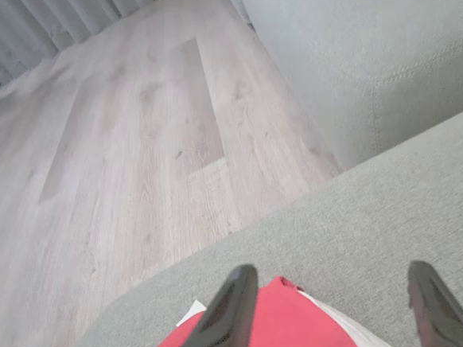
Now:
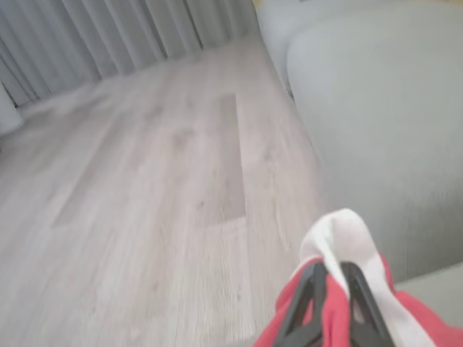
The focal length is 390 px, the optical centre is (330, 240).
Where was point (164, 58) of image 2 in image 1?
[118, 17]
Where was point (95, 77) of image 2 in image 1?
[52, 50]
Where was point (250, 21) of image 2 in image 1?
out of view
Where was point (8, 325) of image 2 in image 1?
[15, 299]
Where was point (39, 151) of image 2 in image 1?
[11, 134]
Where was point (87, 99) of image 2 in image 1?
[47, 74]
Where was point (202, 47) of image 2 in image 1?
out of view
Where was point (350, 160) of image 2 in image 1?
[310, 65]
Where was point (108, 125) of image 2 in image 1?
[74, 95]
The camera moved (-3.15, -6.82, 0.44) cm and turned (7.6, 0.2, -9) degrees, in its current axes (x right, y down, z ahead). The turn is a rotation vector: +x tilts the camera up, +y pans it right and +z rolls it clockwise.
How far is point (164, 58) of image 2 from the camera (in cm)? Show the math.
In image 1: (118, 17)
Lens distortion: too large to triangulate
Depth ≈ 313.7 cm
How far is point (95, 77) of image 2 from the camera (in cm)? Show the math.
In image 1: (52, 50)
Lens distortion: too large to triangulate
Depth ≈ 309.7 cm
